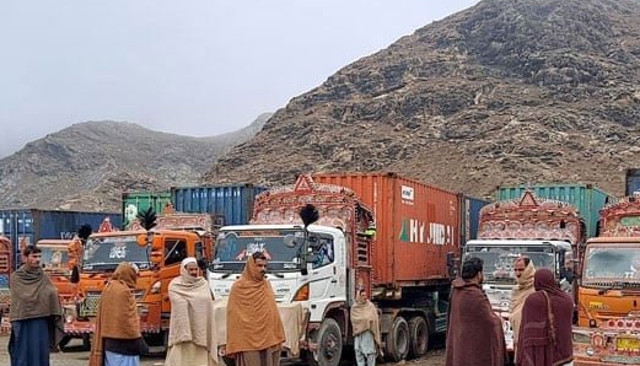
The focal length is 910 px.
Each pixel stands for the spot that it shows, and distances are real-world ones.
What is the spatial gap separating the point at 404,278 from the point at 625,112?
4949 centimetres

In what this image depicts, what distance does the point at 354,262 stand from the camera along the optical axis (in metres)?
14.3

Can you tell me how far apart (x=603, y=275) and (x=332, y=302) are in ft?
13.1

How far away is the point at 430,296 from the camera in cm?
1773

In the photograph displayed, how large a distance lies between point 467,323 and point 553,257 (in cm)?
678

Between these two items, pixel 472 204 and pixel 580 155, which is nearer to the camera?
pixel 472 204

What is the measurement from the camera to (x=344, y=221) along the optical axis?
14.3m

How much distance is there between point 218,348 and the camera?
10.3 metres

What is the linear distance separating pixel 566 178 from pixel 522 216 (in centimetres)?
3700

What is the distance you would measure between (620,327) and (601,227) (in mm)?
2427

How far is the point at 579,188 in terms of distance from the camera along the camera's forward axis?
60.7 feet

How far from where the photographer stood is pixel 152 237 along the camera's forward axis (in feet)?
50.7

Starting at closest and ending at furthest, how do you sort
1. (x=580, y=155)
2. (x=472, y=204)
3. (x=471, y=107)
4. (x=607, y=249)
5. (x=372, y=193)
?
(x=607, y=249), (x=372, y=193), (x=472, y=204), (x=580, y=155), (x=471, y=107)

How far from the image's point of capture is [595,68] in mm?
67945

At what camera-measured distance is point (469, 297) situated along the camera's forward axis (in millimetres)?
7802

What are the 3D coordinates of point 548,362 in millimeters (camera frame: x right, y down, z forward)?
(1783, 1405, 7008)

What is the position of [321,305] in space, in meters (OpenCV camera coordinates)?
(0.02, 1.80, 13.31)

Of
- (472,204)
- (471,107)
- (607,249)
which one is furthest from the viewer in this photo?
(471,107)

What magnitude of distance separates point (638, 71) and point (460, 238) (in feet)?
178

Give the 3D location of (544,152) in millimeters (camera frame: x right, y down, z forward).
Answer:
(13836, -1854, 55407)

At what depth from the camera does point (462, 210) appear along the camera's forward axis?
20.1 m

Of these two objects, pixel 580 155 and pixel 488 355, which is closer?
pixel 488 355

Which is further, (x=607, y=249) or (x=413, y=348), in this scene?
(x=413, y=348)
